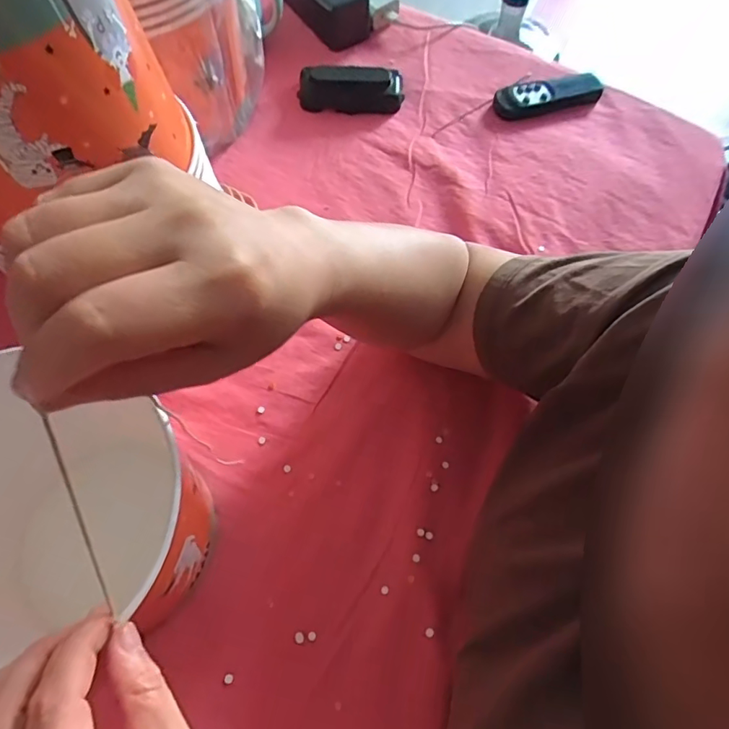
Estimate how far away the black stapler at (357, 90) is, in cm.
53.5
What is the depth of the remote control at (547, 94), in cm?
54.2
